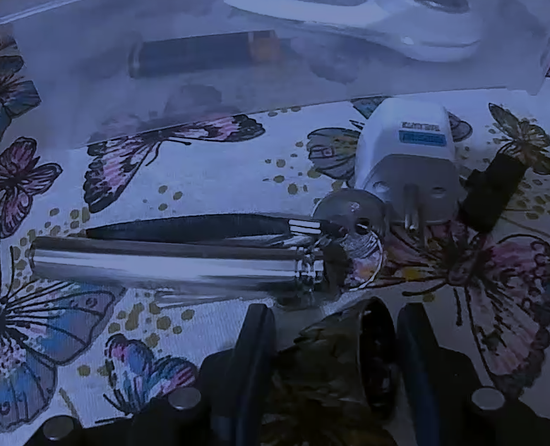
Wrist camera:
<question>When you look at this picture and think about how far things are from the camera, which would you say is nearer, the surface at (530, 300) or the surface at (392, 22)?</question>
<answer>Between the surface at (530, 300) and the surface at (392, 22), the one that comes first in depth is the surface at (530, 300).</answer>
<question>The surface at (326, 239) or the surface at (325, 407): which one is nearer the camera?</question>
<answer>Out of the surface at (326, 239) and the surface at (325, 407), closest to the camera is the surface at (325, 407).</answer>
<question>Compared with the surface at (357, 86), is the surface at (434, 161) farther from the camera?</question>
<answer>no</answer>
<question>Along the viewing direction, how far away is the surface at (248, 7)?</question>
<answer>The camera sees the surface at (248, 7) at a depth of 143 mm.</answer>
